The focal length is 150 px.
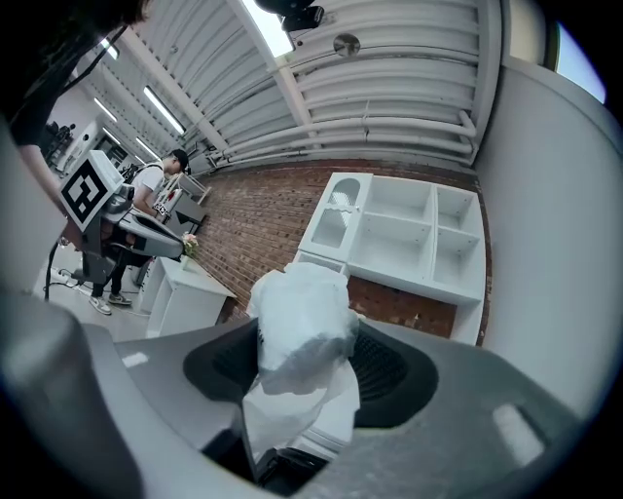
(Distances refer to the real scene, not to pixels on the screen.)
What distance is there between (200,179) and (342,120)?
392.8cm

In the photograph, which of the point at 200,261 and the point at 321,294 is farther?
the point at 200,261

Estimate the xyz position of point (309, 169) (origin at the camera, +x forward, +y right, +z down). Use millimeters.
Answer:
(1649, -15, -934)

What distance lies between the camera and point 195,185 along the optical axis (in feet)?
7.60

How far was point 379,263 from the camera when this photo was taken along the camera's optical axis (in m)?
0.88

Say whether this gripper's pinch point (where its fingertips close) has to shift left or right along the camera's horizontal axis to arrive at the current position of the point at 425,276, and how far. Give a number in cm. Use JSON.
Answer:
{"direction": "right", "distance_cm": 54.0}

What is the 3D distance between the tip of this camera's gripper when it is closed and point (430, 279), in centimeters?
70.7

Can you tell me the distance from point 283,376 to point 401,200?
115.3 centimetres

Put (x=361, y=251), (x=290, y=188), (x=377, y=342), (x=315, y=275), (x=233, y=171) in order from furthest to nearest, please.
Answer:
(x=233, y=171) > (x=290, y=188) > (x=361, y=251) > (x=315, y=275) > (x=377, y=342)

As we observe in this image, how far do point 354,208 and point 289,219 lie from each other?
741 mm

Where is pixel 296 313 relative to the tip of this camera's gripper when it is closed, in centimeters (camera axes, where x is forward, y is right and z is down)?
(-3.5, 0.0, -1.9)

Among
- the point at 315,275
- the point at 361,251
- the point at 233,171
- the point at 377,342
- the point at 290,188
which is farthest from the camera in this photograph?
the point at 233,171

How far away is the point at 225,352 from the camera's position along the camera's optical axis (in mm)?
51

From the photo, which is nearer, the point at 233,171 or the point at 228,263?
the point at 228,263

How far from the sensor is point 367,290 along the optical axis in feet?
2.97

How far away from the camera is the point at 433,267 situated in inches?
21.91

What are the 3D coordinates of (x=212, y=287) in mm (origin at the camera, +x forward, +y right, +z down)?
(1090, -826, 342)

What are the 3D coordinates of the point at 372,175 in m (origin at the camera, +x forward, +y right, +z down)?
(0.874, 0.409, -0.467)

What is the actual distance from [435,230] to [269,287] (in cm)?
85.0

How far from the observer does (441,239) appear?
0.66 metres

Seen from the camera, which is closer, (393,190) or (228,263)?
(393,190)

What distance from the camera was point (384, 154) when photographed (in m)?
1.27

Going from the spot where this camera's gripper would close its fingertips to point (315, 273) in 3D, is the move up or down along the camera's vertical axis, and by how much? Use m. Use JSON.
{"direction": "up", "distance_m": 0.035}

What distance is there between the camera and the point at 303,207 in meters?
1.41

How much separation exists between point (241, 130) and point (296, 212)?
1975 millimetres

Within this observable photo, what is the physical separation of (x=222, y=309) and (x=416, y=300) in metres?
1.61

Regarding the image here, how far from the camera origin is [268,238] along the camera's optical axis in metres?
1.40
